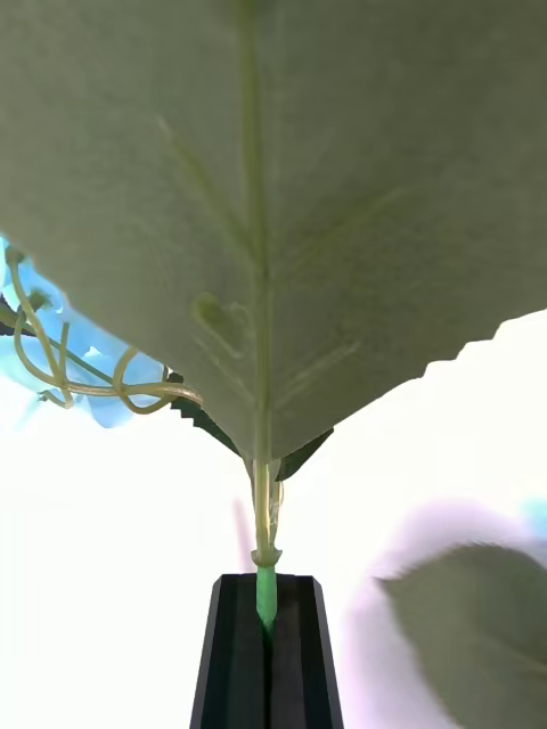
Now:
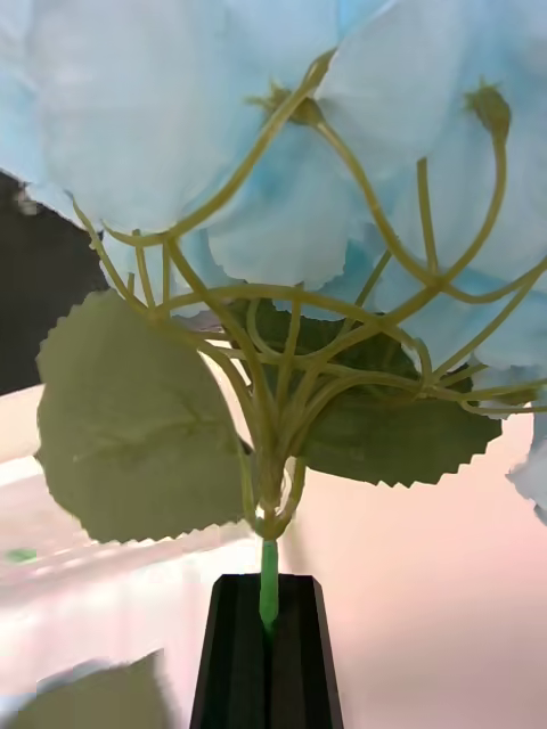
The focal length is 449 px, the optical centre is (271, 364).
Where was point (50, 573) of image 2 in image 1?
out of view
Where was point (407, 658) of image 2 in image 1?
[362, 647]
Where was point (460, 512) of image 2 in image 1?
[420, 481]
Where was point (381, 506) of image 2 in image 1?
[334, 482]
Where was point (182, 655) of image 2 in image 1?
[119, 659]
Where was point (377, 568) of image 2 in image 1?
[330, 550]
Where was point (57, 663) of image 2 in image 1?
out of view
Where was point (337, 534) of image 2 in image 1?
[287, 516]
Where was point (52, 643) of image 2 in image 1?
out of view
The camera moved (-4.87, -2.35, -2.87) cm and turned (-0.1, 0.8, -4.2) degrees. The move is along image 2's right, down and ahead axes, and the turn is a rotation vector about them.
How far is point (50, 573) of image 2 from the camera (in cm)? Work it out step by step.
Same point in image 1: out of view, so can't triangulate
Depth by eye: about 33.6 cm
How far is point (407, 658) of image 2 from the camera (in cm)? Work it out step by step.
Same point in image 1: (362, 647)
Lens distortion: small
Corrected for the turn = (362, 647) rotated by (0.1, -0.8, 4.2) degrees = (335, 651)
Parallax in x = 335 - 407 = -72 px
Pixels from centre = 335 - 271 = 64 px
Depth = (focal length * move right - pixels from centre * move ahead) / parallax = (449 * (-4.87) - 64 * (-2.87)) / (-72) = (-2186.63 - (-183.68)) / (-72) = -2002.95 / (-72) = 27.8 cm
